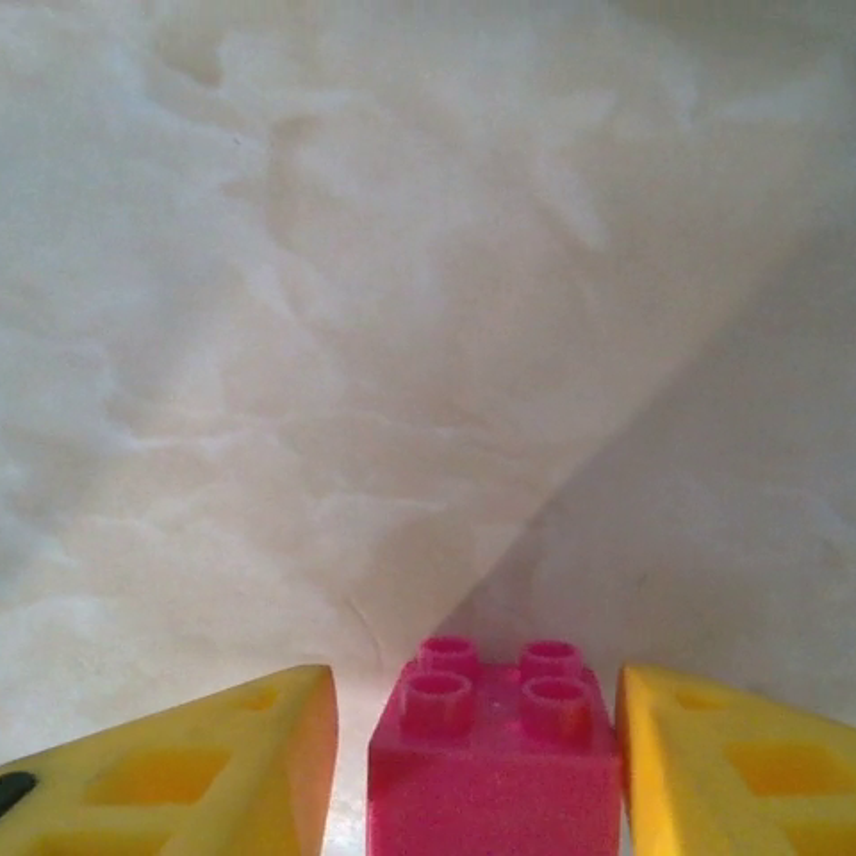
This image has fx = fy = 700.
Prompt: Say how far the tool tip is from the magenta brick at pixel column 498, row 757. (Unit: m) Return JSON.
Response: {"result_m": 0.010}

